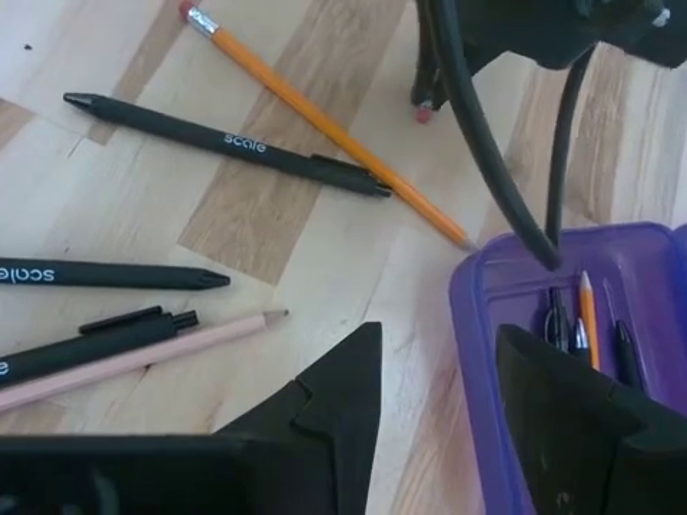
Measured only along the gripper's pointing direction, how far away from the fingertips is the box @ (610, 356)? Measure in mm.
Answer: ~136 mm.
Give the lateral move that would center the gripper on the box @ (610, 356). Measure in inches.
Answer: 4.4 in right.
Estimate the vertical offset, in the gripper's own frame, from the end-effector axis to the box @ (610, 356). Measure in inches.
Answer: 3.5 in down.
